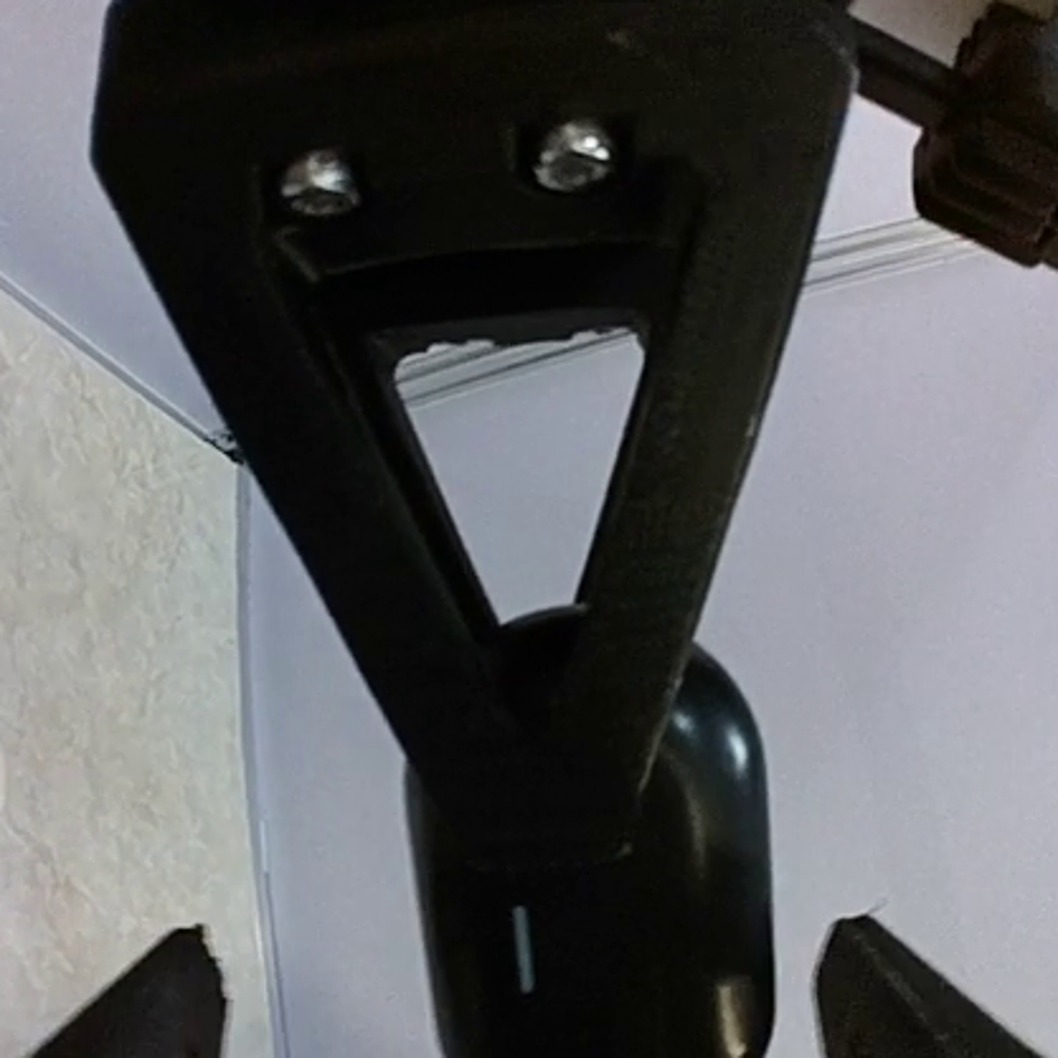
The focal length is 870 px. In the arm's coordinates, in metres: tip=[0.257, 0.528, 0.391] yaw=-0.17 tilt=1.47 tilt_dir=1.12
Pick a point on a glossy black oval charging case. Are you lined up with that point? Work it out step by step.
Glossy black oval charging case: pixel (600, 990)
Where the gripper would land if lowered straight down: (521, 977)
Gap right in the picture ≈ -0.012 m, after correcting for the viewing angle (in raw pixels, the point is right of the landing spot)
Gap up in the picture ≈ -0.007 m
Picture right, in the arm's axes = (cos(yaw), sin(yaw)) = (cos(-0.17), sin(-0.17)) = (0.986, -0.169)
Picture up, in the arm's axes = (-sin(yaw), cos(yaw)) = (0.169, 0.986)
Move = gap right · picture right + gap up · picture up = -0.012 · (0.986, -0.169) + (-0.007) · (0.169, 0.986) = (-0.013, -0.005) m
Goal = tip + move = (0.257, 0.528) + (-0.013, -0.005) = (0.244, 0.523) m
Distance to move = √((-0.013)² + (-0.005)²) = 0.014 m
Lined up (within 0.02 m)? 0.014 < 0.02, so yes
